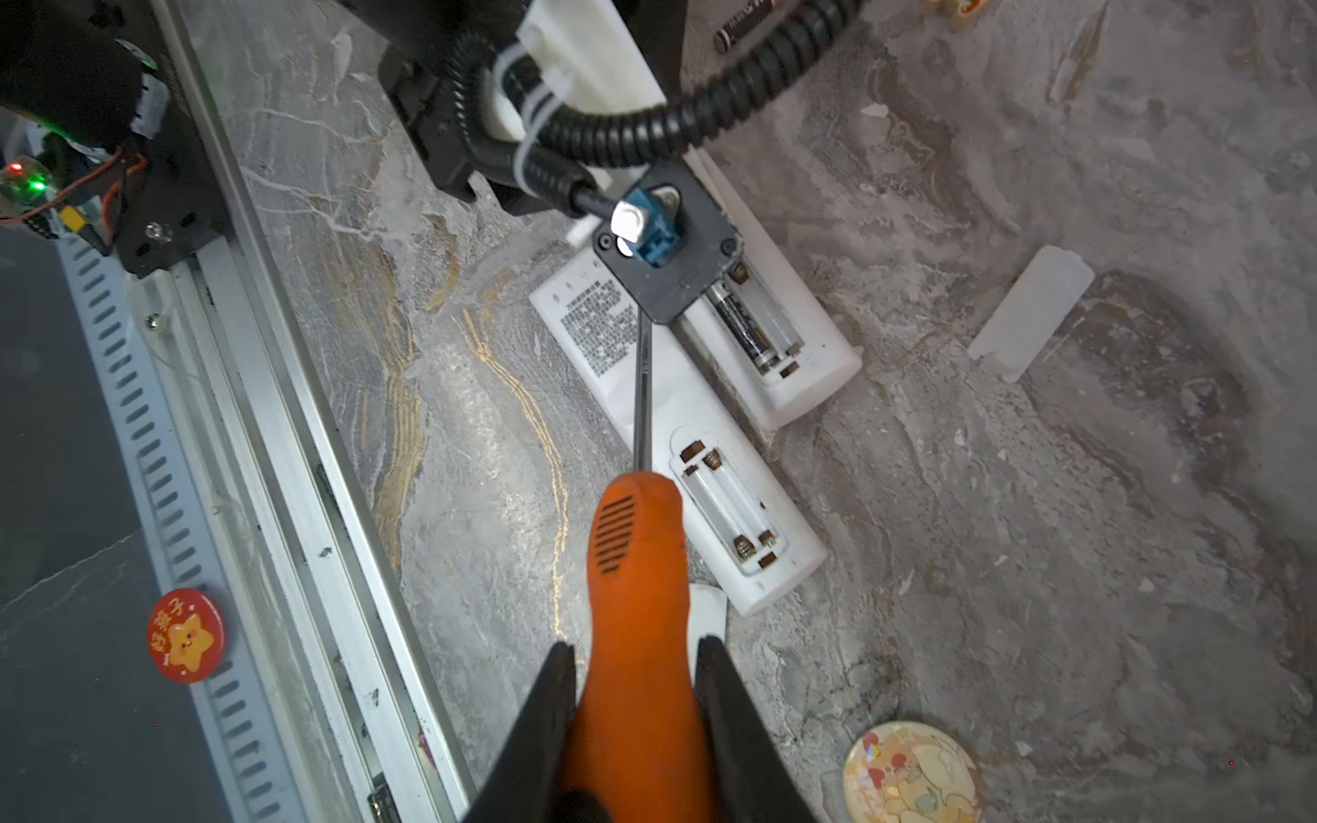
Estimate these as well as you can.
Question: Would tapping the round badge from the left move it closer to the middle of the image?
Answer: no

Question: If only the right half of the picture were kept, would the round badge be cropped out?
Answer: no

